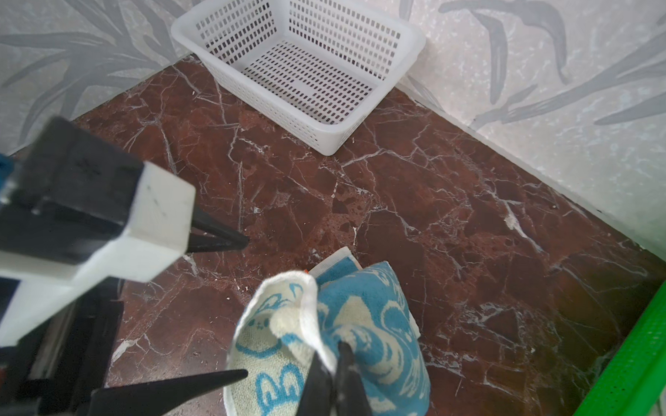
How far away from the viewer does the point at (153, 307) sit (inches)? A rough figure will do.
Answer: 13 in.
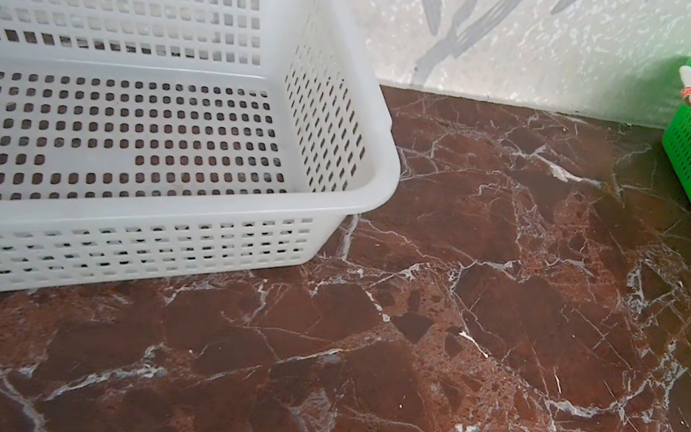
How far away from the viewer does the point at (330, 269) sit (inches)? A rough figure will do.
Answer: 13 in.
